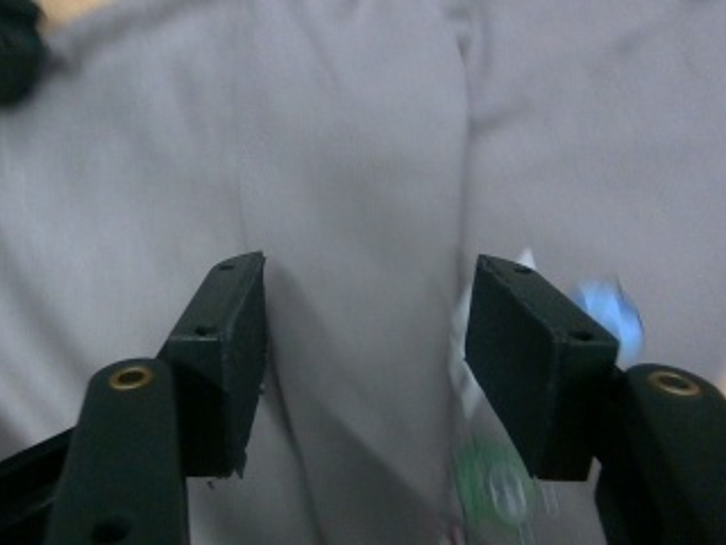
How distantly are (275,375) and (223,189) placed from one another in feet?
0.155

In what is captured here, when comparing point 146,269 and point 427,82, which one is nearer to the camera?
point 146,269

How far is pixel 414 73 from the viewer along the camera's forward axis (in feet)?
0.471

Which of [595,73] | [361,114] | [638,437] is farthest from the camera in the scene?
[595,73]

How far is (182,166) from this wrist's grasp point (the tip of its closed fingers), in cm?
5.5

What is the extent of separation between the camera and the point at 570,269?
117mm

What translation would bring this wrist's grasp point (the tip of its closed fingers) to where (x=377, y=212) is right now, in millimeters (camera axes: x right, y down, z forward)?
(5, -20, 2)

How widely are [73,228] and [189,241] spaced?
27mm

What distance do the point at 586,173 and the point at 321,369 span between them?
88 millimetres

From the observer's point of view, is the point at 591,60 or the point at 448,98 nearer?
the point at 448,98

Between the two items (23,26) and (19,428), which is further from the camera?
(23,26)

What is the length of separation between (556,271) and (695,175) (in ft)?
0.193

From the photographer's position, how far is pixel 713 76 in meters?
0.172

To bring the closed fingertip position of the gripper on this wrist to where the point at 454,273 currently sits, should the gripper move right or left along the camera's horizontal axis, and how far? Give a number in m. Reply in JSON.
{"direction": "right", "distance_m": 0.021}

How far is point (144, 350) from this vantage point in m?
0.094

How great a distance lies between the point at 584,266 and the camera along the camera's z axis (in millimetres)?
117

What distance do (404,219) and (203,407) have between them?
0.065 meters

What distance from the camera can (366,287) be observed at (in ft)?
0.348

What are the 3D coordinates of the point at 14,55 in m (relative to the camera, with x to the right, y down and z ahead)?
(-0.104, -0.065, 0.137)

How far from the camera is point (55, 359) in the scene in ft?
0.299

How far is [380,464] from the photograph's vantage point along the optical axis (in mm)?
94

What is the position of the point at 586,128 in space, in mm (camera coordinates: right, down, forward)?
(62, -40, 143)

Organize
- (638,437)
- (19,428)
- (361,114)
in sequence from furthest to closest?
(361,114), (19,428), (638,437)

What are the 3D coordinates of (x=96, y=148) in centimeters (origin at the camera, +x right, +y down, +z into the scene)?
(-7.0, -3.2, 12.3)

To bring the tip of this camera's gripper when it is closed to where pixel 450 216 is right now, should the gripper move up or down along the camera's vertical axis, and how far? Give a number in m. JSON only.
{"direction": "up", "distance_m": 0.019}

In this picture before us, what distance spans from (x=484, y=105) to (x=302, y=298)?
8.0 cm

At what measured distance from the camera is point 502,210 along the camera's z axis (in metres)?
0.123
